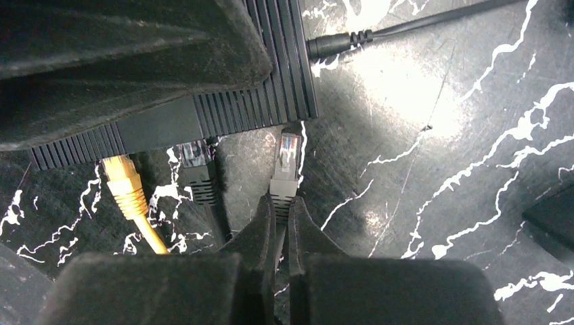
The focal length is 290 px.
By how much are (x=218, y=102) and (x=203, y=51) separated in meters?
0.044

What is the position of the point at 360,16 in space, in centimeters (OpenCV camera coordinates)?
(3.2, -6.6, 12.9)

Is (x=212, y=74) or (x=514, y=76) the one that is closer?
(x=212, y=74)

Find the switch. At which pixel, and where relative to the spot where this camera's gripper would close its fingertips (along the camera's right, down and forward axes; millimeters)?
(223,112), offset (-19, -40, -28)

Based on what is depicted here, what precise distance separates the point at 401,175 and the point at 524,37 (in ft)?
0.250

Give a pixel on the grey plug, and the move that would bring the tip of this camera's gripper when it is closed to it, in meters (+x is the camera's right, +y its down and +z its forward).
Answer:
(288, 159), offset (0.008, -0.020, -0.014)

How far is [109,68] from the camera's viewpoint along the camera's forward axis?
70 mm

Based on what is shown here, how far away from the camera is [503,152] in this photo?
0.134 metres

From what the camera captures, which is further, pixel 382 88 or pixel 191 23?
pixel 382 88

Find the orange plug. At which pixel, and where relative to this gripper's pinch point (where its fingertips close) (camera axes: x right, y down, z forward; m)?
(122,179), offset (-0.076, -0.010, -0.002)

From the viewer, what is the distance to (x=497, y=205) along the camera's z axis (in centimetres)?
14.1

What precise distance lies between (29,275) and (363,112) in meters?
0.241

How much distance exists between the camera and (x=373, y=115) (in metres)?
0.138

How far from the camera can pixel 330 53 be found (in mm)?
127

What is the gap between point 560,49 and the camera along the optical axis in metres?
0.121

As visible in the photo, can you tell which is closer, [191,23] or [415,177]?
[191,23]

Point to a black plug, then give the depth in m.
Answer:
(196, 166), 0.143 m

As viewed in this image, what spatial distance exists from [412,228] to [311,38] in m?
0.106

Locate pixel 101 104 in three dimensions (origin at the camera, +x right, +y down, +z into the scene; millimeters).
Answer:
(-47, -15, 73)

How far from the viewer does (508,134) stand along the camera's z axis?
132mm

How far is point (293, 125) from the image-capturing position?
14.4 centimetres
